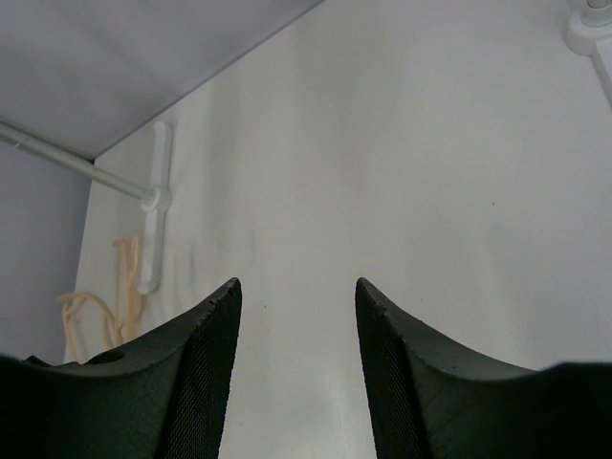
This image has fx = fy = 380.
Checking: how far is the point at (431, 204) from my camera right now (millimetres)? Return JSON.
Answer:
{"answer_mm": 429}
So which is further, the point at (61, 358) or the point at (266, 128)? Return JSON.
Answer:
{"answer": "point at (61, 358)"}
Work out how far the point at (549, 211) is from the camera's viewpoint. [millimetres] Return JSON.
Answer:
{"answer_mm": 360}
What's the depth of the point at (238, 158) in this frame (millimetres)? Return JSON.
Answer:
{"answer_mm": 651}
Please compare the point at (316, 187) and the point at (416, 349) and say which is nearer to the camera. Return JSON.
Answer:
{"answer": "point at (416, 349)"}
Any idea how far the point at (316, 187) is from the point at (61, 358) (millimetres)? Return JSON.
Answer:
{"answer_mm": 724}
